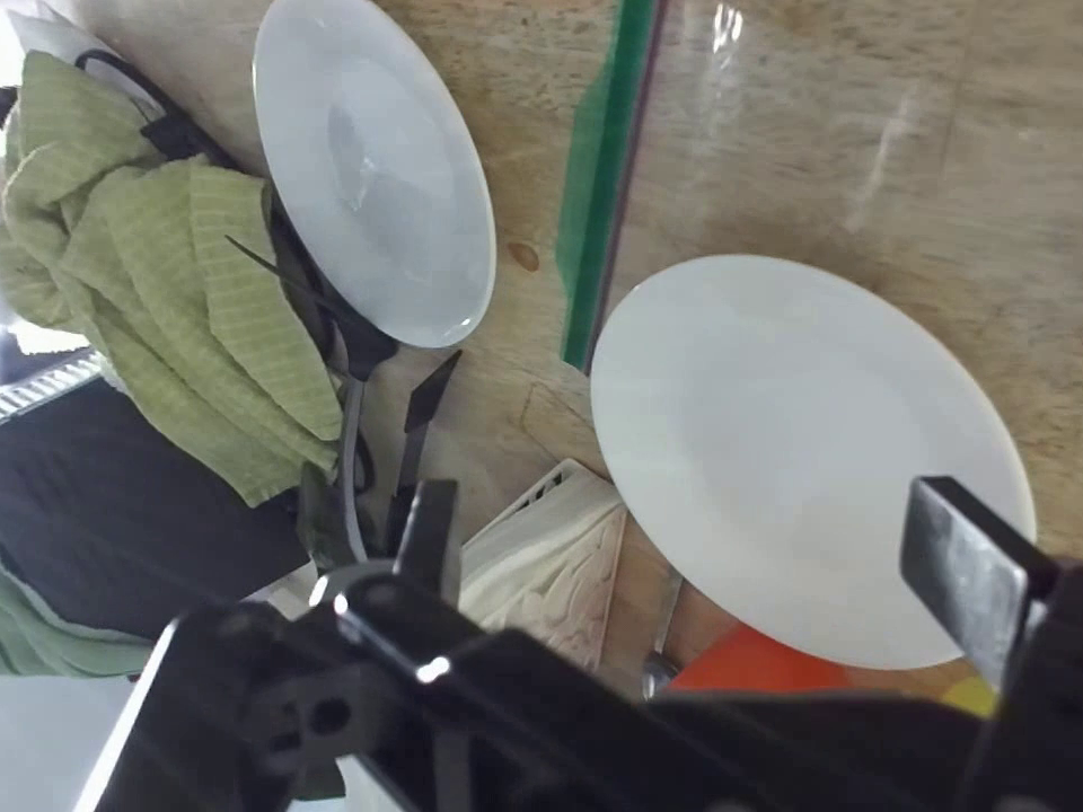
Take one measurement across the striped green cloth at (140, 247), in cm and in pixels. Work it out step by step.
Physical size ≈ 28.3 cm
Opposite edges: (7, 137), (340, 414)
Apparent size = √((340 − 7)² + (414 − 137)²) = 433 px
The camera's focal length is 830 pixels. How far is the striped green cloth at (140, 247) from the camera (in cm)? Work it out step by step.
Distance = focal length × physical size / apparent size = 830 × 28.3 / 433 = 54.2 cm
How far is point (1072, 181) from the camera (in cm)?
20.6
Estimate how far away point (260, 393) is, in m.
0.56
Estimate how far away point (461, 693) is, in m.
0.09
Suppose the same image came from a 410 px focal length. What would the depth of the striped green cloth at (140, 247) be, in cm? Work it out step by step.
Distance = focal length × physical size / apparent size = 410 × 28.3 / 433 = 26.8 cm
